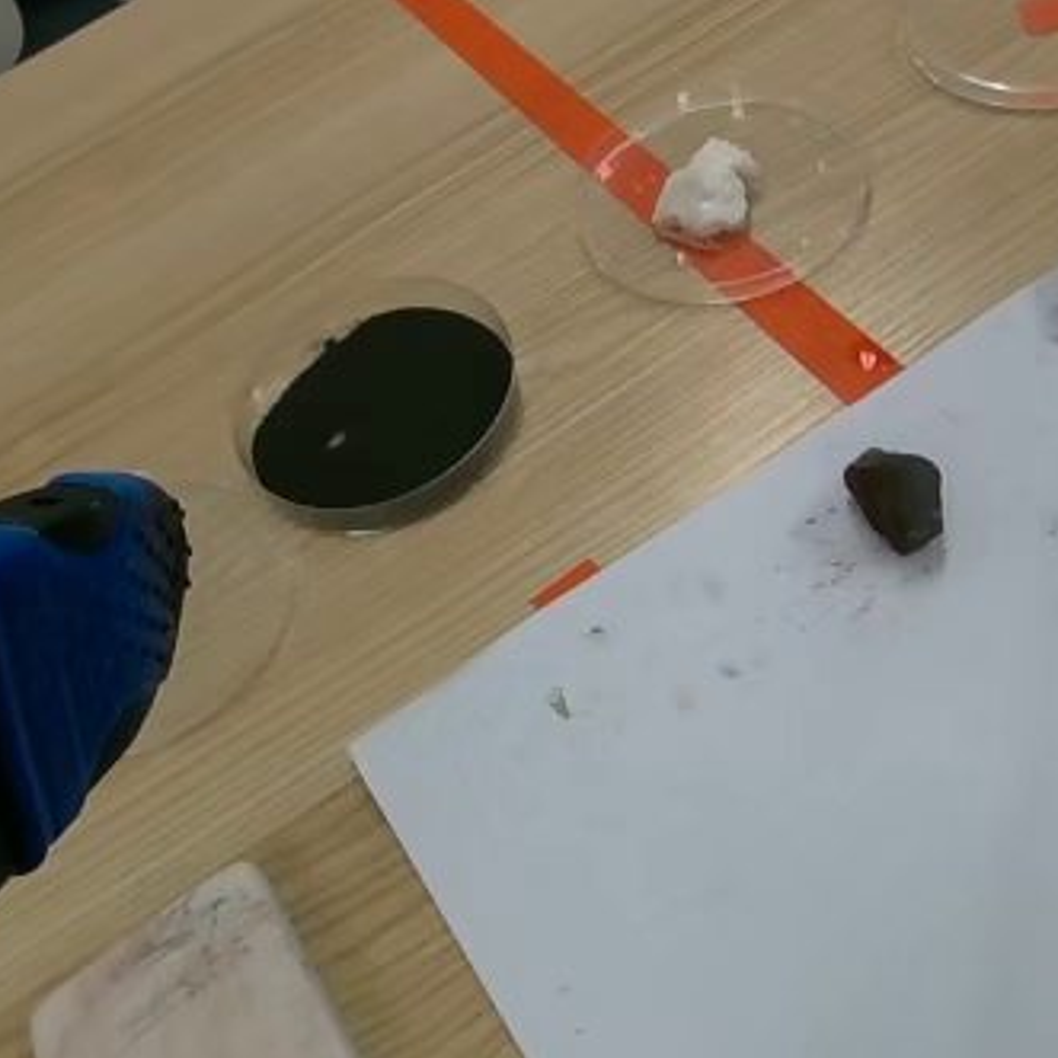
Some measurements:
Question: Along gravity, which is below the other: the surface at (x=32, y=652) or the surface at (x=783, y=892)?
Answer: surface at (x=783, y=892)

